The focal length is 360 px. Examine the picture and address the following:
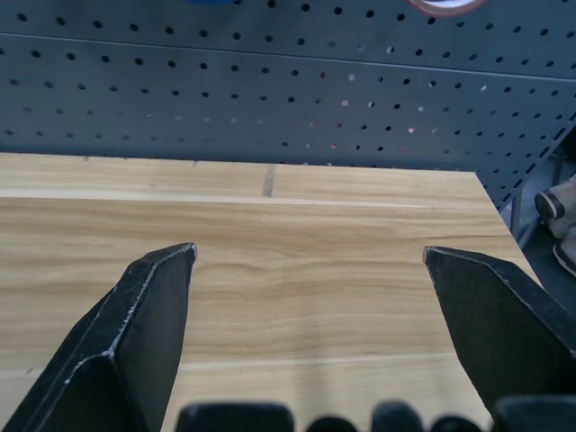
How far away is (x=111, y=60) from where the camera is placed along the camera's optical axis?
0.27 meters

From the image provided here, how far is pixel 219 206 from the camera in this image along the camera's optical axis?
0.29 meters

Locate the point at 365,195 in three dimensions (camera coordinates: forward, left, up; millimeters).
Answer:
(317, -73, 18)

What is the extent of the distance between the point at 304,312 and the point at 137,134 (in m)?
0.22

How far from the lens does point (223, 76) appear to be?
0.28m

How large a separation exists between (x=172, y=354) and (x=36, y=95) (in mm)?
305

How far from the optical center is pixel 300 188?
31.4cm

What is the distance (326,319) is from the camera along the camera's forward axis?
9.13 inches

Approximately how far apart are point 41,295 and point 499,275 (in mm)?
259

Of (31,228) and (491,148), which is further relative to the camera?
(491,148)

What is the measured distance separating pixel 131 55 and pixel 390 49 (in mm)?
201

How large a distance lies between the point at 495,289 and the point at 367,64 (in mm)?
251

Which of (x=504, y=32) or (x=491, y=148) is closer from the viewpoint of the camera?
(x=504, y=32)

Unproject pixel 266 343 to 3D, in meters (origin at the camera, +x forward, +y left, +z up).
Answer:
(0.218, 0.011, -0.079)

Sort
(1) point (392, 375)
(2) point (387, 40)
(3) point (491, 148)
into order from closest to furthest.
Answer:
(1) point (392, 375)
(2) point (387, 40)
(3) point (491, 148)

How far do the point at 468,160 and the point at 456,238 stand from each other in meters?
0.12

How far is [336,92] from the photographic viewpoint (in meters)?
0.30

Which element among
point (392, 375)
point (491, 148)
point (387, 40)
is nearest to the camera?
point (392, 375)

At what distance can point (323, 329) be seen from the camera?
0.23m

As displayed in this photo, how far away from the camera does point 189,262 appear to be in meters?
0.10

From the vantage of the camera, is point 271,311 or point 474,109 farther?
point 474,109

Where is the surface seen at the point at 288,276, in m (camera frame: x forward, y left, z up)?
(0.250, -0.003, -0.043)

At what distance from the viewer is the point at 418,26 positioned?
0.26 metres
